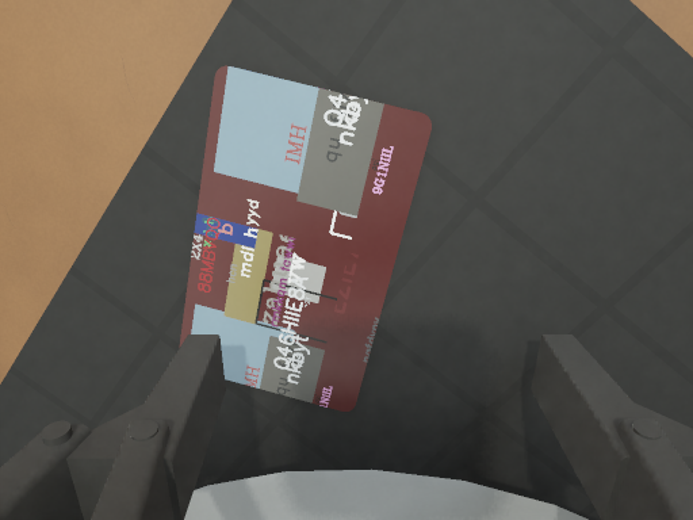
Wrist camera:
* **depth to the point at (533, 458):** 14.7 centimetres
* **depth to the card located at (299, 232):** 13.4 centimetres
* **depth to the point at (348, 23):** 11.7 centimetres
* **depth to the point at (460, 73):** 11.8 centimetres
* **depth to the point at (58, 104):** 13.5 centimetres
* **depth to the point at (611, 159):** 11.9 centimetres
